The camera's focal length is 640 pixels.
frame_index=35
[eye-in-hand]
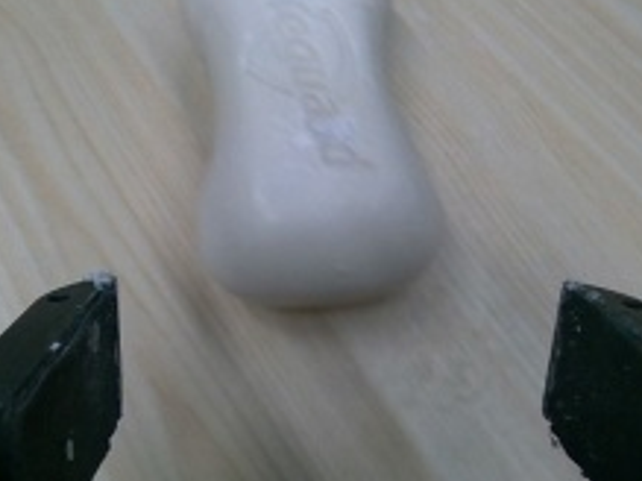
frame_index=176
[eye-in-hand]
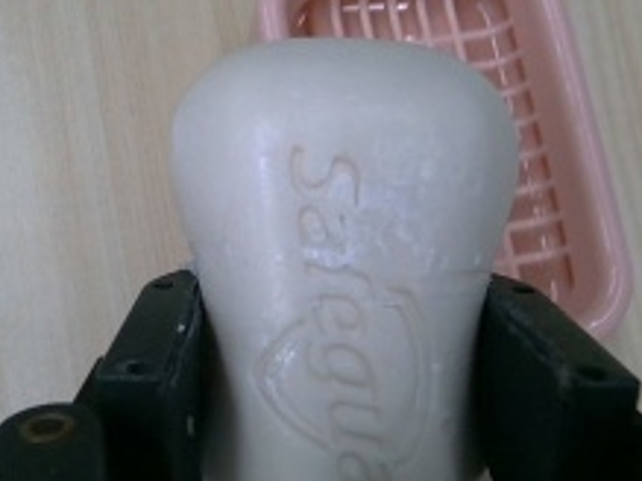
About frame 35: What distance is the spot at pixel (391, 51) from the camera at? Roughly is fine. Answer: Approx. 17 centimetres
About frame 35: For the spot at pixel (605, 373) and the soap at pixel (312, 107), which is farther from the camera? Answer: The soap at pixel (312, 107)
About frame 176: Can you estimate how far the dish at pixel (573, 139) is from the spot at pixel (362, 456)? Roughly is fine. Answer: Approx. 14 centimetres
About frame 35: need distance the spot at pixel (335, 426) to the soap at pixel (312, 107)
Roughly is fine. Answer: Approx. 7 centimetres
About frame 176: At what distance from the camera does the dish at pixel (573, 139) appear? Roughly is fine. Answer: Approx. 18 centimetres
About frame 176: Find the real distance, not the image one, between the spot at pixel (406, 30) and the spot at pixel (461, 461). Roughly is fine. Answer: Approx. 15 centimetres
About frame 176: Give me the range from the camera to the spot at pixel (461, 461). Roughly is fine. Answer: Approx. 7 centimetres
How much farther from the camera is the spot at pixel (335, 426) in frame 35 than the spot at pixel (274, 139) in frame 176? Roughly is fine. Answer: 7 centimetres
